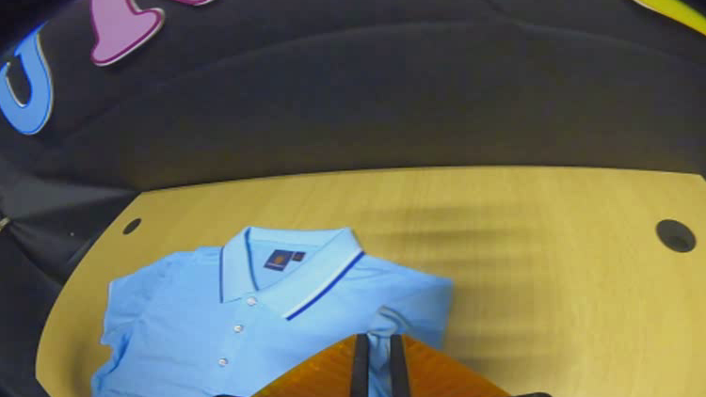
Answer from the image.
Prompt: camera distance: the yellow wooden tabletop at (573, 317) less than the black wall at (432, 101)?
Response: Yes

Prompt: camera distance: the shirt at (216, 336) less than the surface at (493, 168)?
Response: Yes

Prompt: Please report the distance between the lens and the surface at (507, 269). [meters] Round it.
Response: 0.25

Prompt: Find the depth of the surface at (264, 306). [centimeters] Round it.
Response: 28

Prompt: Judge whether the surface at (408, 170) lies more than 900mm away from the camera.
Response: No

